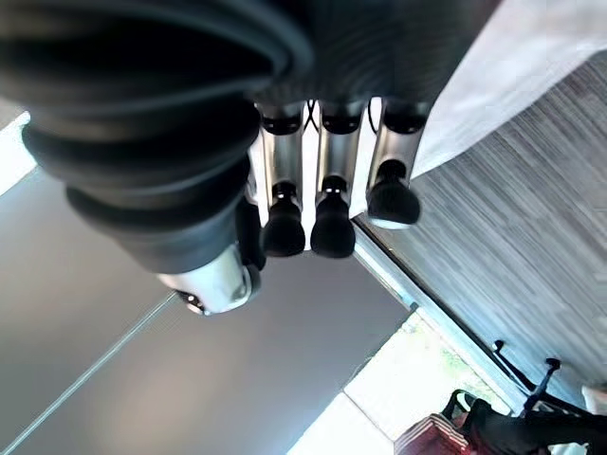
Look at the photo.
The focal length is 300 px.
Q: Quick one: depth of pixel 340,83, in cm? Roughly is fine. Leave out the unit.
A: 9
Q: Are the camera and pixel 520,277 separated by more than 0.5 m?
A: Yes
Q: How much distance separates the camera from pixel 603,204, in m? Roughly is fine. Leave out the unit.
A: 0.74
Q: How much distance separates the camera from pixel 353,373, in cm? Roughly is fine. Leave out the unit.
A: 187
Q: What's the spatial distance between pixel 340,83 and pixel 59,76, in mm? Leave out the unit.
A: 75
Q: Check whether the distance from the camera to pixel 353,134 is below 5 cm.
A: No
